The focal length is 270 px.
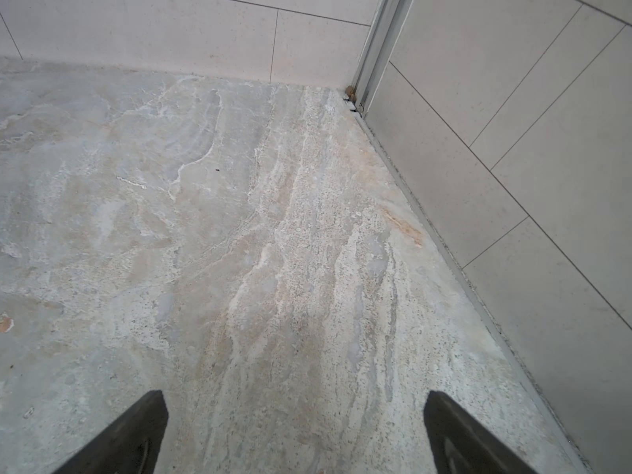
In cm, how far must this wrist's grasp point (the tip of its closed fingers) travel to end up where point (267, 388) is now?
8.0

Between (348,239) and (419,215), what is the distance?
11.0 cm

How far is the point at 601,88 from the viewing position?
8.70 inches

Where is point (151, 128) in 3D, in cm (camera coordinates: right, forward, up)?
(-18.0, 28.0, 11.0)

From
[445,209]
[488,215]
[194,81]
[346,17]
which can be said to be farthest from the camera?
[346,17]

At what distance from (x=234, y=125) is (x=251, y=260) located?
186 millimetres

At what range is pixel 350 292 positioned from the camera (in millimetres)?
222

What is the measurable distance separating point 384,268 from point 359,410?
11.5 centimetres

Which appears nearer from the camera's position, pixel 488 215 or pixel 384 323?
pixel 384 323

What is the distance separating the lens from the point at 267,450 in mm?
142

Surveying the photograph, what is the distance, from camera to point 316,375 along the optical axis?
6.85 inches

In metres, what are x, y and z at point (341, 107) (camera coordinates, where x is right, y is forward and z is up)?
(0.037, 0.430, 0.188)

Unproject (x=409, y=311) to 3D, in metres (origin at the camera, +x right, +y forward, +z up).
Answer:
(0.078, 0.227, -0.059)

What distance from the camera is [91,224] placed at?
0.641 feet

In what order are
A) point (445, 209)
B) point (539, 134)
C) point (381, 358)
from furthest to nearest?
point (445, 209), point (539, 134), point (381, 358)

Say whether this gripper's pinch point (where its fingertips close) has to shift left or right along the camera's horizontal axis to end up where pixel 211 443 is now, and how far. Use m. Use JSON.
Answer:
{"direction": "left", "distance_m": 0.051}

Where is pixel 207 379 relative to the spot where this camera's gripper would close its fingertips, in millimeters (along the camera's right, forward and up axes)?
(-60, 62, -27)

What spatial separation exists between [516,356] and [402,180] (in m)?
0.216

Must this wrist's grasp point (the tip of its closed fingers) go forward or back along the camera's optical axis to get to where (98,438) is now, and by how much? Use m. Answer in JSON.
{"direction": "back", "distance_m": 0.028}

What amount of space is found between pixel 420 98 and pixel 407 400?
34.5 centimetres

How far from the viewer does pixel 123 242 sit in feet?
0.636

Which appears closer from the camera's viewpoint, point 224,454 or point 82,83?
point 224,454

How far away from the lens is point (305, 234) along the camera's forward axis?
247mm

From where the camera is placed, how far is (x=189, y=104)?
32.4cm

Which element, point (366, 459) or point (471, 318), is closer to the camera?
point (366, 459)

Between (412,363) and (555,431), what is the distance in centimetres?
13.1

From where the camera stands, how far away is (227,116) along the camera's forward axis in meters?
0.329
